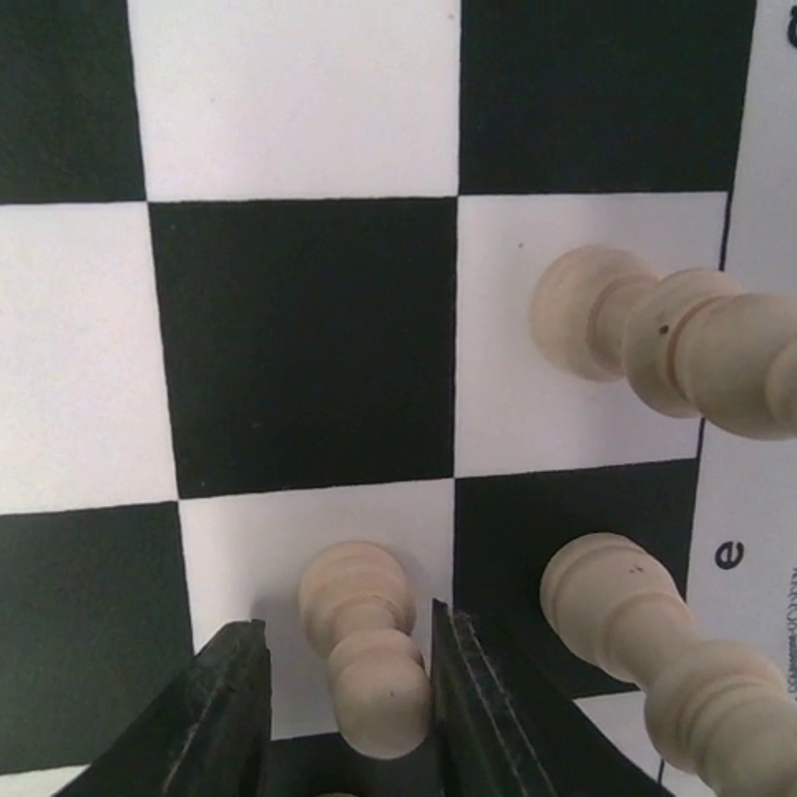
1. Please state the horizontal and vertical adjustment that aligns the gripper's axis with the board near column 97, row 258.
left by 1.3 inches, up by 2.0 inches
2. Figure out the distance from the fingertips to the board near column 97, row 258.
roughly 2.4 inches
